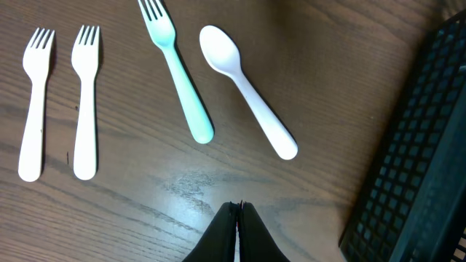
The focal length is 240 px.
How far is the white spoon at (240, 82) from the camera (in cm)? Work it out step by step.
Real size ≈ 16.5 cm
Edges: (204, 27), (291, 158)
Size in pixels = √((291 - 204)² + (158 - 27)²) = 157 px
Distance from the camera = focal length · real size / size in pixels = 240 · 16.5 / 157 = 25.2 cm
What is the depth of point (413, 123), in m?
0.21
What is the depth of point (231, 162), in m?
0.25
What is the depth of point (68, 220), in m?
0.25
